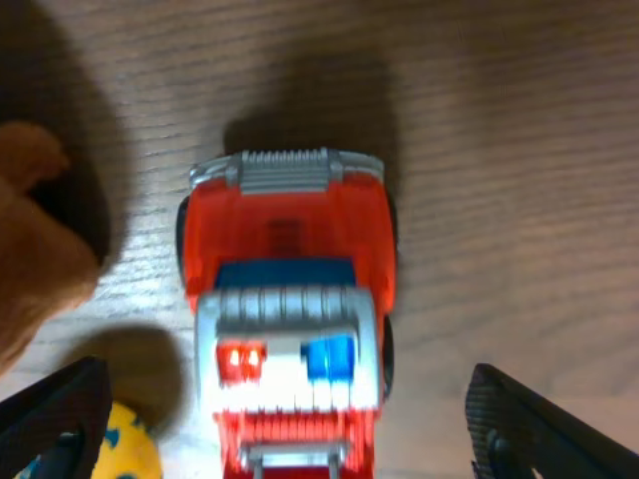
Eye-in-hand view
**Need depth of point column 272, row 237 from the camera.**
It's roughly 0.103 metres from the lens.

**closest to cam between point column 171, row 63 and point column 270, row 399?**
It looks like point column 270, row 399 is nearer.

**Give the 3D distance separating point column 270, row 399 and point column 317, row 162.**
My estimate is 0.058 metres.

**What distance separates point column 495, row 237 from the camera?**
I'd estimate 0.156 metres.

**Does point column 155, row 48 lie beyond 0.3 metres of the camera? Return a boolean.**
False

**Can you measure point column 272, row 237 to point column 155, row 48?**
roughly 0.074 metres

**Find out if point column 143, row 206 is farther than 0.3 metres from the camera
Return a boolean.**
False

